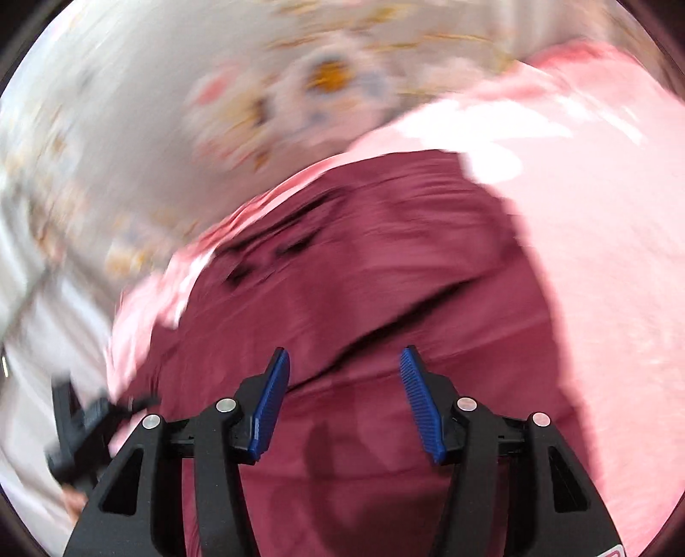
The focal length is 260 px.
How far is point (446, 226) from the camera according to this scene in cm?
17.5

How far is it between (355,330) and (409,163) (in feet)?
0.605

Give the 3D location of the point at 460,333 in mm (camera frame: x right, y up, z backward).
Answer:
(58, -23, -124)

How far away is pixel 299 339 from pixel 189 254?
1.766 feet

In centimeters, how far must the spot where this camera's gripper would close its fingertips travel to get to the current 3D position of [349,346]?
3.4

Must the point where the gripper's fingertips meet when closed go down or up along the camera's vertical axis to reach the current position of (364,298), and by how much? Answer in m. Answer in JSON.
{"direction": "up", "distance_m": 0.029}

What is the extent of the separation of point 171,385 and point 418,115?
56.7 centimetres

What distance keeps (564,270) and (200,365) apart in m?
0.355

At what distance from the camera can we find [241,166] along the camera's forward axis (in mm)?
432

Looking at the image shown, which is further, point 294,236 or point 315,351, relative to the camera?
point 294,236

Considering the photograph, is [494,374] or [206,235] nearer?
[494,374]

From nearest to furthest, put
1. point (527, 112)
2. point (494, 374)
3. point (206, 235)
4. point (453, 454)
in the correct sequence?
1. point (453, 454)
2. point (494, 374)
3. point (527, 112)
4. point (206, 235)

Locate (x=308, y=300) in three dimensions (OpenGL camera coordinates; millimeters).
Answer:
(-30, -11, -220)

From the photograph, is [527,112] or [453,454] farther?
[527,112]

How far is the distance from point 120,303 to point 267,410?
858 millimetres

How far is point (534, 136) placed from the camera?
207 mm

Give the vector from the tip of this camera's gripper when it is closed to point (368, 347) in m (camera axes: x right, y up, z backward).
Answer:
(0.013, 0.001, -0.025)

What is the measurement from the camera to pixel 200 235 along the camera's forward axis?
565 millimetres

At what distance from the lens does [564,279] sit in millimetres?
118

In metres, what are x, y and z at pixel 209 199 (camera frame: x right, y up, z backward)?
(-0.281, 0.185, -0.483)

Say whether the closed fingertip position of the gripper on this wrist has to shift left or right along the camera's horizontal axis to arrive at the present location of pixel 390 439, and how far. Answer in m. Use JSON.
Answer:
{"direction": "right", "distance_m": 0.021}

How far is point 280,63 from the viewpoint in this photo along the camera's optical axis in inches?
11.43

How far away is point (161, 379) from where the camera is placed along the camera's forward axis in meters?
0.320

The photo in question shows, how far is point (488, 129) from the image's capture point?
26.0 centimetres

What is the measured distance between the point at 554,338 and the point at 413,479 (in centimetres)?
9.1

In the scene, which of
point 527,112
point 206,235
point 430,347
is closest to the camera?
point 430,347

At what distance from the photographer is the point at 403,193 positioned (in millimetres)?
225
